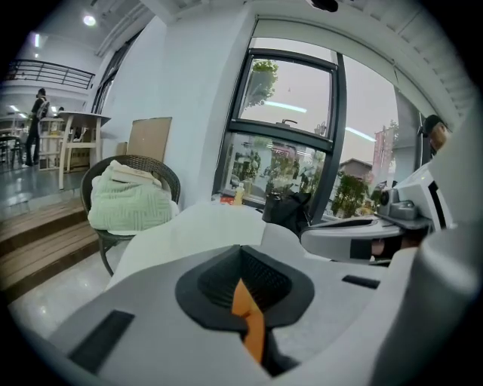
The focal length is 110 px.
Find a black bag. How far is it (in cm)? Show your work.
Position in the image: (284, 211)
Edges: (263, 212), (307, 215)
Apparent span = sqrt((307 - 263)**2 + (215 - 212)**2) = 44 px
Actual span ~ 27.6 cm
Distance = focal length * actual span / apparent span = 110 * 27.6 / 44 = 69.0 cm
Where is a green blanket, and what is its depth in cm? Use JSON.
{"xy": [146, 212], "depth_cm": 37.9}
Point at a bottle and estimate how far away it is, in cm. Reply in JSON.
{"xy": [238, 192], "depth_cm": 79.6}
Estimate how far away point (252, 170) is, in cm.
104.6
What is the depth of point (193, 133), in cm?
68.4
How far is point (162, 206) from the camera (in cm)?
43.7
